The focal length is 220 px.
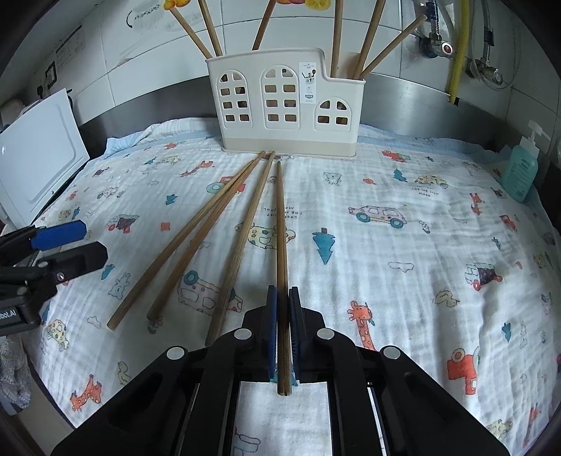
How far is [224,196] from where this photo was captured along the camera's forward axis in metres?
0.21

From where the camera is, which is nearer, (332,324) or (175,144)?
(332,324)

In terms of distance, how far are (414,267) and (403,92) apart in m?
0.34

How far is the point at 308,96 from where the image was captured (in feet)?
0.68

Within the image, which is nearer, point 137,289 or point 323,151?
point 137,289

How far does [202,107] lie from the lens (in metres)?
0.35

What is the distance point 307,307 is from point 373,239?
8.1cm

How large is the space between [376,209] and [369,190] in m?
0.03

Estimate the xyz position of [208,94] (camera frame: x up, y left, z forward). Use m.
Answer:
(0.278, 0.138, 0.332)

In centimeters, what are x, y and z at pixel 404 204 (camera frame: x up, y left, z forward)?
(3.5, -12.8, 19.4)

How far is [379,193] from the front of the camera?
0.681 ft

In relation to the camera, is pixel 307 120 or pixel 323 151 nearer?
pixel 307 120

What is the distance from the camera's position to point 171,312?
0.13 m

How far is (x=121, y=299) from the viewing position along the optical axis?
0.453ft

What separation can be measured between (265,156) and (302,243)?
0.513ft

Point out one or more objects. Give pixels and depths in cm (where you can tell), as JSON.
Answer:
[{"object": "cream plastic utensil holder", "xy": [288, 105], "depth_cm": 22.0}, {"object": "teal soap bottle", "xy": [521, 172]}, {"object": "white muslin cloth", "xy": [403, 253], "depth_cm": 15.5}]

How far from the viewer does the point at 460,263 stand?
139 mm

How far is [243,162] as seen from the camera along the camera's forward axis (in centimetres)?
26.3
